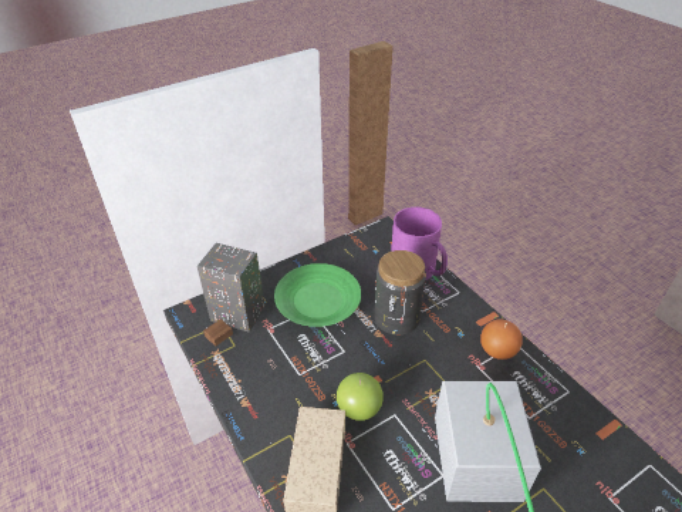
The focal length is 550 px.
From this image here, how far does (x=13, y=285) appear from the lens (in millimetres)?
2373

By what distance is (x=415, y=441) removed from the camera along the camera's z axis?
799 millimetres

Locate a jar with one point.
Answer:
(399, 292)

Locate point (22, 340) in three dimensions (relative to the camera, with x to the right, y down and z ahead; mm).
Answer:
(-1267, 337, 2144)

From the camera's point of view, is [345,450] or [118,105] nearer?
[345,450]

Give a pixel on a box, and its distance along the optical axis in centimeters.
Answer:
(316, 464), 72.8 centimeters

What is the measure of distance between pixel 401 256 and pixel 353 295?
0.145 m

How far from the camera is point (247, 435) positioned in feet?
2.642

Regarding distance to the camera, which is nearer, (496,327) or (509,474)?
(509,474)

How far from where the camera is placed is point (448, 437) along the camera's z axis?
72.1 cm

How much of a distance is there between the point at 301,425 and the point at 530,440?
305 millimetres

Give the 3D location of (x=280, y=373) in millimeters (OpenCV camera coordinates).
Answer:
(-99, 191, 887)

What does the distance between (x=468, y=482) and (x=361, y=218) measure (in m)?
2.015

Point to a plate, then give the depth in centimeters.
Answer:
[317,295], 101.1 centimeters

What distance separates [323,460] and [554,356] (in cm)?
159.1

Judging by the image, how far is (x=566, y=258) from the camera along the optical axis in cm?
248.6

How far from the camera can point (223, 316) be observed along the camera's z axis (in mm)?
945

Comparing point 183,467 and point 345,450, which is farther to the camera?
point 183,467

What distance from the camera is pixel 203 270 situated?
880 mm

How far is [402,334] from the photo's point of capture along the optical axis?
37.24 inches
